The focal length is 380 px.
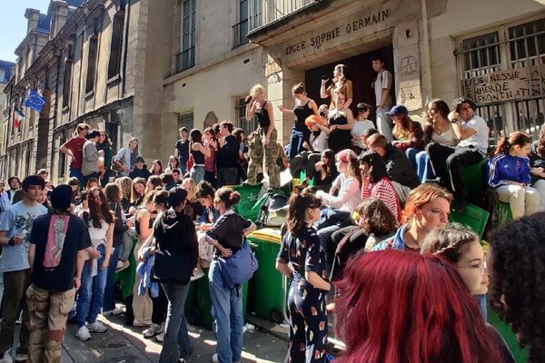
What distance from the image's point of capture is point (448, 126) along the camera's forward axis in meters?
4.54

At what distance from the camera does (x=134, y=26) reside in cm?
1584

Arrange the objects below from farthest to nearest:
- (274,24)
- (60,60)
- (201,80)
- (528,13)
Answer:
1. (60,60)
2. (201,80)
3. (274,24)
4. (528,13)

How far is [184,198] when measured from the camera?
13.1ft

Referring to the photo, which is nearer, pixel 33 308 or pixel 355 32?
pixel 33 308

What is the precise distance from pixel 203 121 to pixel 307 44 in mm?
5384

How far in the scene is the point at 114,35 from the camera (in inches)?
704

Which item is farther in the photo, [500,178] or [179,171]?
[179,171]

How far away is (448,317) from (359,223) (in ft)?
9.04

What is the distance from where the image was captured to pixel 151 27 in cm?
1586

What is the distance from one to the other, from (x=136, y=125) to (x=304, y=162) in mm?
10655

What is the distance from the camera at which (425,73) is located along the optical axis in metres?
7.45

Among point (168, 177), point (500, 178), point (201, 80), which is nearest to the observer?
point (500, 178)

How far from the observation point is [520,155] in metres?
4.01

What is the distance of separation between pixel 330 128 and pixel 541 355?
5.96m

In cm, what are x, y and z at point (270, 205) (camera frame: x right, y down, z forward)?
(-4, 40, 637)

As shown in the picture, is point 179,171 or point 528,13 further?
point 179,171

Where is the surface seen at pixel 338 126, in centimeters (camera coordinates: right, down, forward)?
(116, -97, 673)

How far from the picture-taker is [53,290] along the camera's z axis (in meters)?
3.57

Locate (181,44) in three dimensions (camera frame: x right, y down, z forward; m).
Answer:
(-3.77, -5.68, 15.78)

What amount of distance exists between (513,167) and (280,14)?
847 cm

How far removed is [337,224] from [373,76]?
233 inches

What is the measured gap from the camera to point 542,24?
20.9ft
